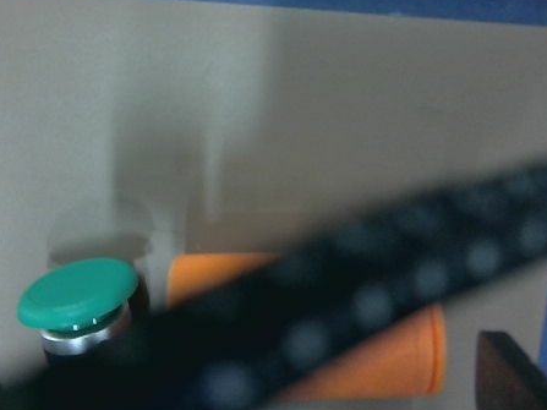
**Question:** What's the left-right separation from the fingertips to the orange cylinder? Report lengths in mm. Digits only. Use signs: + is left.
**Answer:** -32

**Question:** What's the left-right separation from the fingertips to the green cap? Report lengths in mm. Digits only. Positive means left.
**Answer:** 67

